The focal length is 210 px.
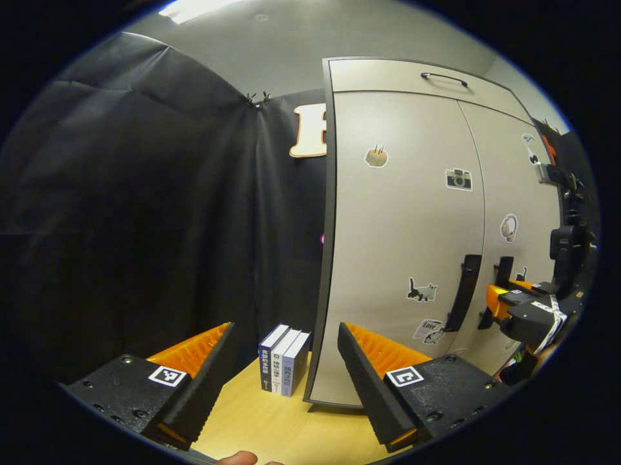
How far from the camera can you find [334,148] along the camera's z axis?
0.310m

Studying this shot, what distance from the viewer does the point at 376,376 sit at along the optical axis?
2.74 inches

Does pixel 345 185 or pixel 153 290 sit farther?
pixel 153 290

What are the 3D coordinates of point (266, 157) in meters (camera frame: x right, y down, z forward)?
(-0.181, -0.370, 0.823)

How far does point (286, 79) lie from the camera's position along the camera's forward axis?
0.831 metres

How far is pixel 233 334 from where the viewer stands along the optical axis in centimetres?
12.3

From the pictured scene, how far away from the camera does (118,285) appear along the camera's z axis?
0.287 meters

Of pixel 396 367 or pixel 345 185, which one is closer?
pixel 396 367

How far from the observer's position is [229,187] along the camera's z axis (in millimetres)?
692

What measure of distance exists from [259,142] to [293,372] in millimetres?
999

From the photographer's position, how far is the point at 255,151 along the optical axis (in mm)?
826

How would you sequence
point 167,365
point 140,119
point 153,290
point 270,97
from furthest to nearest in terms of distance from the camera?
point 270,97 > point 153,290 > point 140,119 > point 167,365

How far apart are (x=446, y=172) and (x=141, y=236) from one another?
0.615 metres

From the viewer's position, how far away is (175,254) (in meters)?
0.458

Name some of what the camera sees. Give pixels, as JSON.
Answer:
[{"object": "dark drawer handle", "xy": [444, 77]}, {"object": "light wooden tabletop", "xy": [276, 426]}]

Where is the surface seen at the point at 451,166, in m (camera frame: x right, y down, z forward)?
(0.228, -0.119, 0.259)

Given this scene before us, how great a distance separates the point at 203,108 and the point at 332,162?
51.8 centimetres

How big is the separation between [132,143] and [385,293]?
0.606 metres
